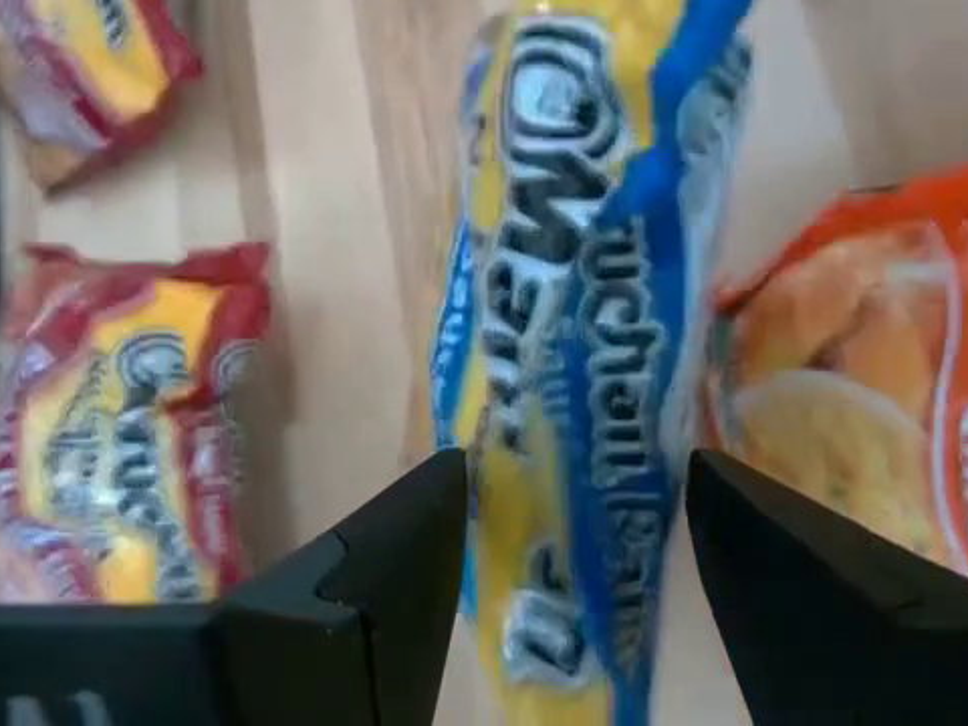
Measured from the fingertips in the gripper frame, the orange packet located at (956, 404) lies 72 millimeters right, 6 millimeters up and 16 millimeters forward.
